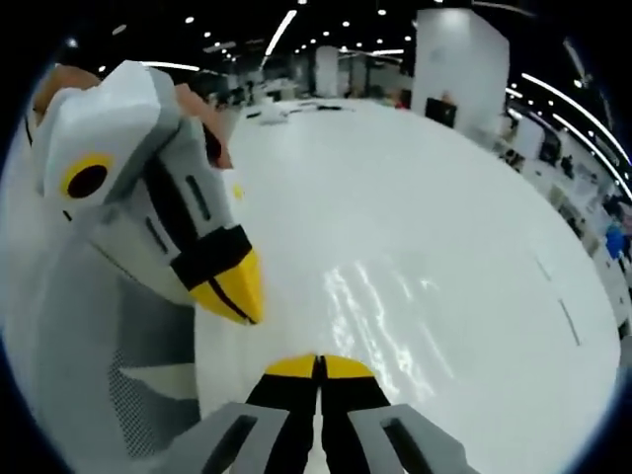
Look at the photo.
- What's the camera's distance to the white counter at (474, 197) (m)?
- 0.363 m
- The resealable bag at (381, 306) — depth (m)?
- 0.206 m
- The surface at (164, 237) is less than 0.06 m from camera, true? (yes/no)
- no
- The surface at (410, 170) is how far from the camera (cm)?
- 41.9 cm
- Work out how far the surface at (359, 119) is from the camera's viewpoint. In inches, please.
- 29.3 in
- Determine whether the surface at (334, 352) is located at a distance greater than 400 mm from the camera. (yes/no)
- no
